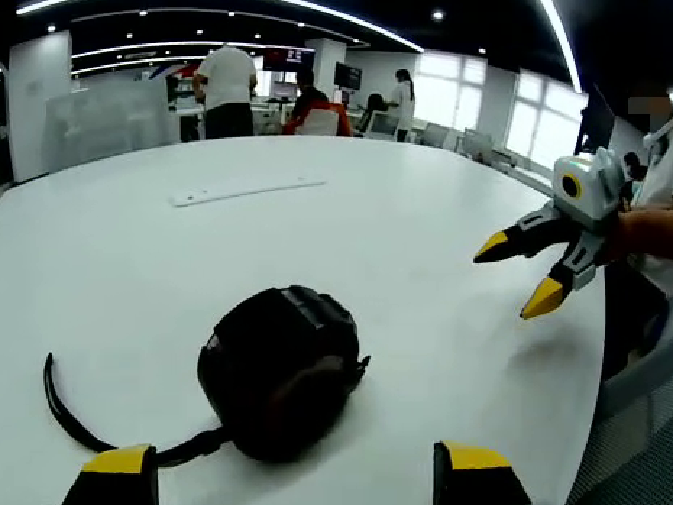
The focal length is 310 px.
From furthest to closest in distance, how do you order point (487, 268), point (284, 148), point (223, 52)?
point (223, 52)
point (284, 148)
point (487, 268)

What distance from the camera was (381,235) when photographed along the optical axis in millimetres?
420

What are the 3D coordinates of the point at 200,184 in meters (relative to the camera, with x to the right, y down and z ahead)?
(-0.247, -0.132, 0.519)

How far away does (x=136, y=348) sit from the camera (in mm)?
191

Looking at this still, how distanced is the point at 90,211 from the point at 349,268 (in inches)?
17.12

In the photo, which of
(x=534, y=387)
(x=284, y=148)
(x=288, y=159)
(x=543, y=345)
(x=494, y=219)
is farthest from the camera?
(x=284, y=148)

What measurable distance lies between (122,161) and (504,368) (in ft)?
3.080

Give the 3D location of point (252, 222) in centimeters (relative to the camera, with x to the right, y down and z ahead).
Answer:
(-11.2, -4.2, 39.9)

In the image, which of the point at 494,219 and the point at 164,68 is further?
the point at 164,68

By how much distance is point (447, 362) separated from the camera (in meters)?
0.231

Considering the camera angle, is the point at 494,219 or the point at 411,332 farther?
the point at 494,219

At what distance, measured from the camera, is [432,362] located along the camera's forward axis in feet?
0.751

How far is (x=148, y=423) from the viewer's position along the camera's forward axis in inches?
5.61

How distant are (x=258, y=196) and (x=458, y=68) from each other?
606.5 cm

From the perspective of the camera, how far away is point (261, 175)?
0.591m

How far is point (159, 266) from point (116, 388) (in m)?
0.155

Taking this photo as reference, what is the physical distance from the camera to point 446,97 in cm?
513.8

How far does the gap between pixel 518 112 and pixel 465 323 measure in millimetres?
5558

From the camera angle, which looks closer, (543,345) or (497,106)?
(543,345)

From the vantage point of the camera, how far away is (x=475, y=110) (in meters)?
4.778

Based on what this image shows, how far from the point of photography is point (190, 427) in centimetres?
14.9

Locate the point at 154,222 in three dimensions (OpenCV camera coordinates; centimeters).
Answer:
(-25.0, -5.0, 37.0)

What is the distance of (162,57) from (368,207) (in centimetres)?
629.8
